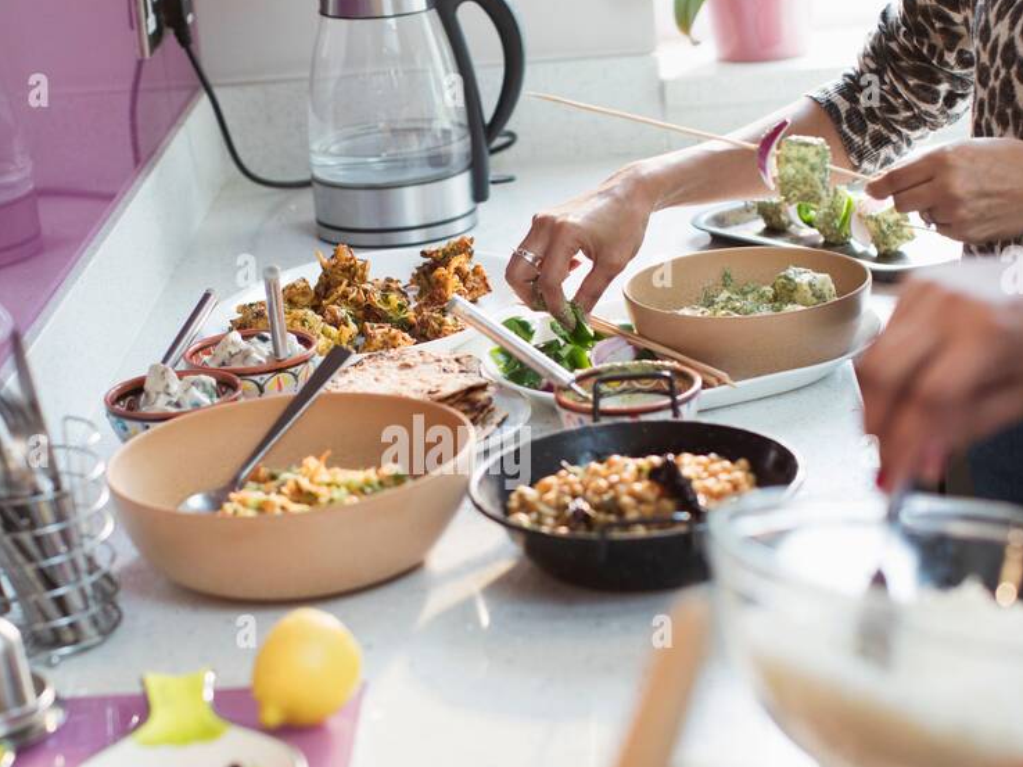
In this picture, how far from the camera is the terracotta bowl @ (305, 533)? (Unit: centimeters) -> About 175.2 cm.
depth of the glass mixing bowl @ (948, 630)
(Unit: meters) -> Roughly 1.225 m.
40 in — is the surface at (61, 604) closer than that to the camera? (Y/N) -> N
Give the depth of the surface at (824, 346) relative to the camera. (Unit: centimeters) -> Somewhere near 216.9 cm.
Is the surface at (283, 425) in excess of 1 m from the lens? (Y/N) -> Y
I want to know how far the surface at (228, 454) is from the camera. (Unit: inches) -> That's 76.9 in.
